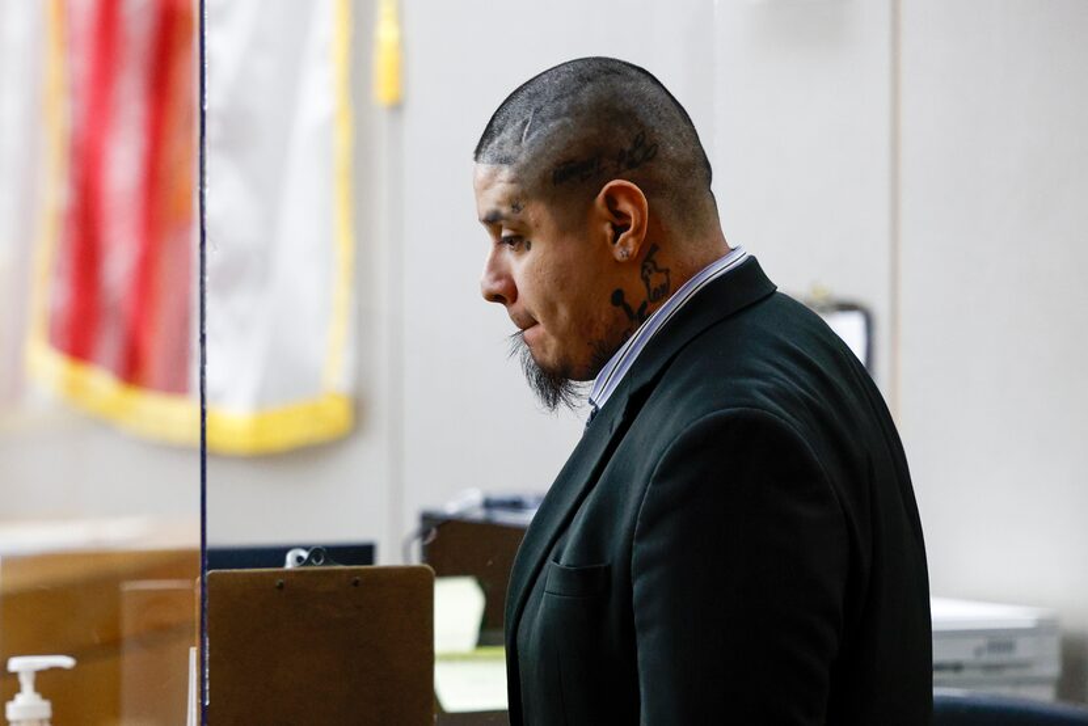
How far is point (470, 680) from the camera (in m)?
3.778
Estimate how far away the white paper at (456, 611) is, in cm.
380.3
